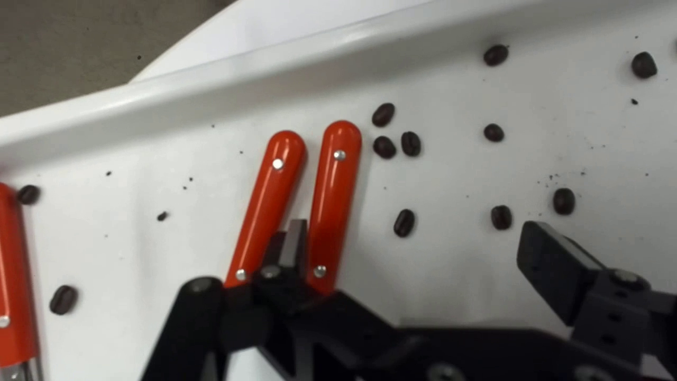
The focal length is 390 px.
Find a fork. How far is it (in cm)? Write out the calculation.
Location: (334, 201)
Edge pixels: (312, 204), (350, 210)
Apparent span = √((350 − 312)² + (210 − 204)²) = 38 px
True span ≈ 1.7 cm
Distance = focal length × true span ÷ apparent span = 390 × 1.7 ÷ 38 = 17.4 cm
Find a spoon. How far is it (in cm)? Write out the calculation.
Location: (268, 206)
Edge pixels: (248, 205), (283, 217)
Apparent span = √((283 − 248)² + (217 − 205)²) = 37 px
True span ≈ 1.6 cm
Distance = focal length × true span ÷ apparent span = 390 × 1.6 ÷ 37 = 16.9 cm
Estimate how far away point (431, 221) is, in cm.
17.0
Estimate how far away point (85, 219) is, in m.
0.186
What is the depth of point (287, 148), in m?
0.169
